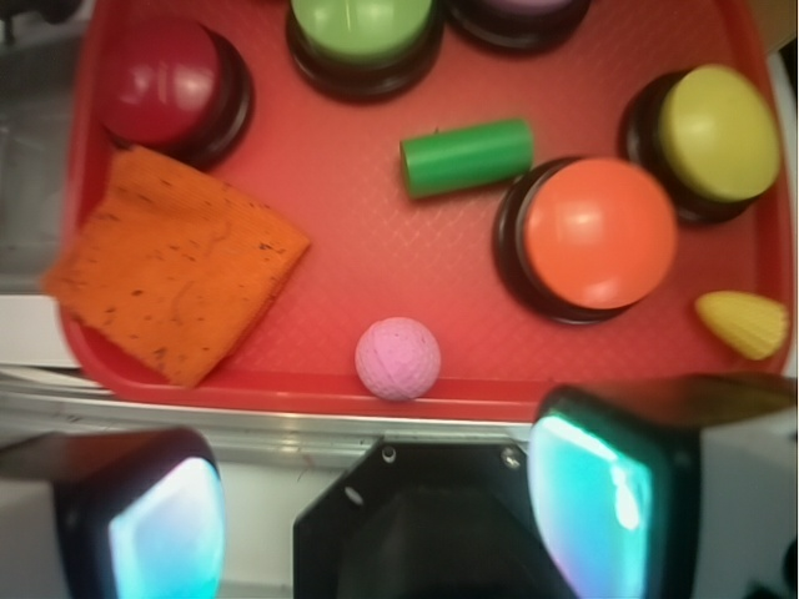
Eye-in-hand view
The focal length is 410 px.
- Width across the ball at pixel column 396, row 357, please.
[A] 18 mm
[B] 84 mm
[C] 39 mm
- C
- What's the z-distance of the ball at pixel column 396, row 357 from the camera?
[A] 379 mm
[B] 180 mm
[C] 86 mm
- B
